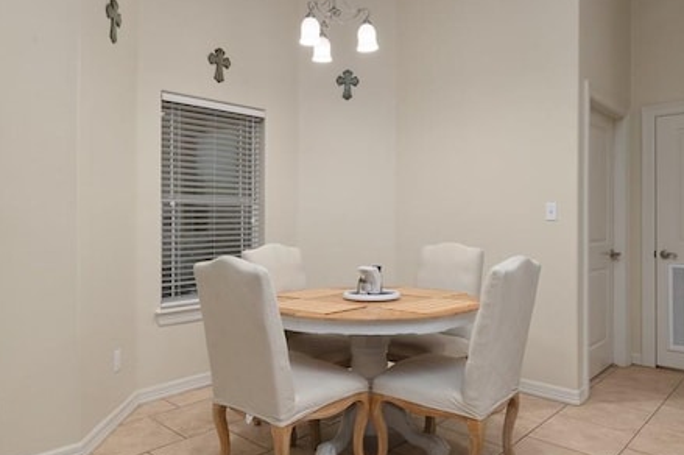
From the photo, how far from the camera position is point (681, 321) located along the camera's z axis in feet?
13.0

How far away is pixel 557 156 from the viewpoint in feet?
10.9

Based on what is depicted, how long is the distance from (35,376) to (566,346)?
118 inches

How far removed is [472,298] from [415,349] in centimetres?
44

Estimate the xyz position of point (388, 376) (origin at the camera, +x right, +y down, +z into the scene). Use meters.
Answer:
(0.21, 0.66, 2.29)

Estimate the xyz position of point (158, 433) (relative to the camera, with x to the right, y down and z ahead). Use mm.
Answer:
(-990, 1110, 2789)

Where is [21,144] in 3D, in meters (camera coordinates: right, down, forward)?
(-1.41, -0.37, 2.26)

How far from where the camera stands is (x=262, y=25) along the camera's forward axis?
3933 millimetres

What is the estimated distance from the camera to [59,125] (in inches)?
94.4

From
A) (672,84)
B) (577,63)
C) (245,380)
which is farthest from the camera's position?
(672,84)

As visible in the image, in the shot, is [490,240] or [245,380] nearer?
[245,380]

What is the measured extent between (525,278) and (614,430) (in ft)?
4.55

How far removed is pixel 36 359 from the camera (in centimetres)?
233

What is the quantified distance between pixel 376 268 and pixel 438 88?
1894 mm

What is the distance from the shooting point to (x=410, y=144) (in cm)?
414

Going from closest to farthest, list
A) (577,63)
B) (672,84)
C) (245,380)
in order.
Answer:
(245,380) < (577,63) < (672,84)

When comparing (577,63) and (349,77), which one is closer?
(577,63)

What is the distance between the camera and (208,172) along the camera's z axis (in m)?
3.70

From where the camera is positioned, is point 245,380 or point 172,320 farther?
point 172,320

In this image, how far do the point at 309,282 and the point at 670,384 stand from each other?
2.74m

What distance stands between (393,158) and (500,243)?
1158 mm

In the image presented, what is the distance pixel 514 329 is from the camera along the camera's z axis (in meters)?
2.12

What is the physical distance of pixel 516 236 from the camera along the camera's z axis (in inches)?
139
